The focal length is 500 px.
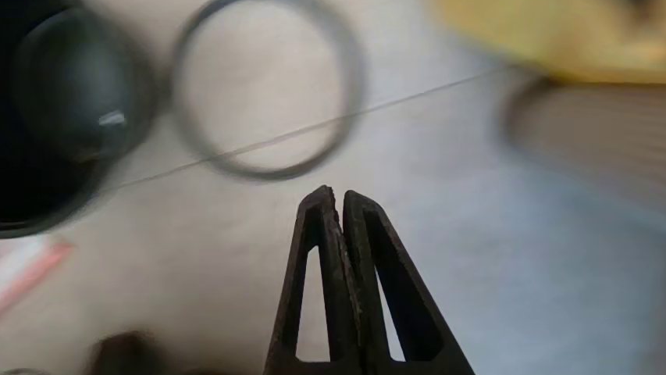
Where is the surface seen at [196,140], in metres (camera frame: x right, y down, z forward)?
(-0.193, -0.065, 0.698)

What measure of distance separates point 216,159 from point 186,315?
0.250 m

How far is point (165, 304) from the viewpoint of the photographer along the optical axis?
74.7 centimetres

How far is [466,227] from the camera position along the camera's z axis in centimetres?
76.4

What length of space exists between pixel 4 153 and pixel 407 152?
20.62 inches

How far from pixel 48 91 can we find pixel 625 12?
653 millimetres

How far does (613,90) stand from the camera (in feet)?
1.702

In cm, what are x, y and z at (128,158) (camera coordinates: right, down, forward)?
(-28.8, -4.1, 68.7)

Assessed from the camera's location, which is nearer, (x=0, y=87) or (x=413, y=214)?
(x=0, y=87)

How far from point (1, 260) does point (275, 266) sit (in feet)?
1.343

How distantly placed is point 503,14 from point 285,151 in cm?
32.2

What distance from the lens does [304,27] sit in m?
0.679

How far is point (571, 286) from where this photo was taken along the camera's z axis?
80.3cm

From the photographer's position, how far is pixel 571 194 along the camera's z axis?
0.767 meters

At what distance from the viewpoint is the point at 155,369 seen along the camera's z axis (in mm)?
687

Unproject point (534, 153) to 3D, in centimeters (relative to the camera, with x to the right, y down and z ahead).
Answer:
(24.7, -4.0, 63.8)

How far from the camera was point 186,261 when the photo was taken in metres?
0.735

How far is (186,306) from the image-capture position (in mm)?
751

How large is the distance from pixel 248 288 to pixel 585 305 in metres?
0.541
